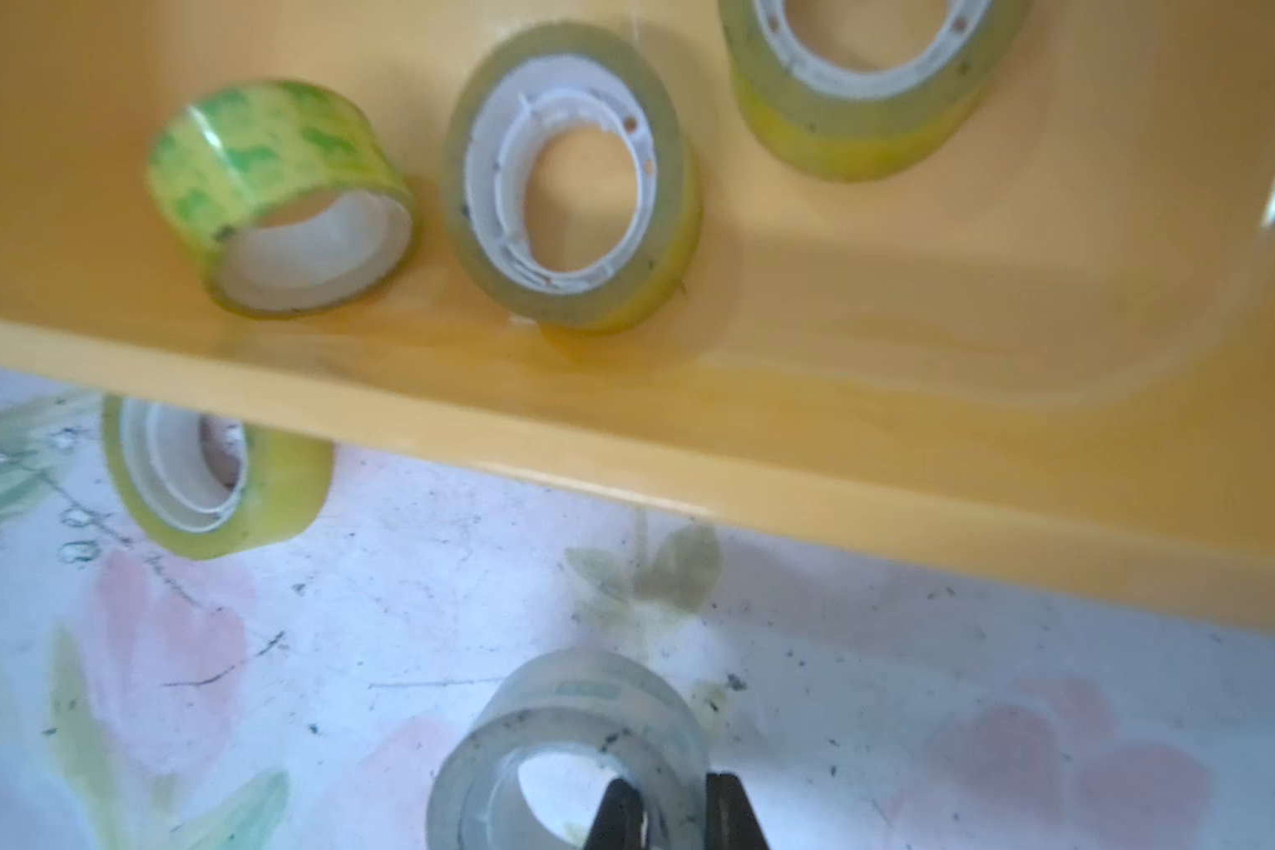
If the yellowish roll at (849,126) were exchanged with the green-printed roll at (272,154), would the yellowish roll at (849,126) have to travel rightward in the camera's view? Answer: No.
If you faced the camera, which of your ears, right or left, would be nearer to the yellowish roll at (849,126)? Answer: Left.
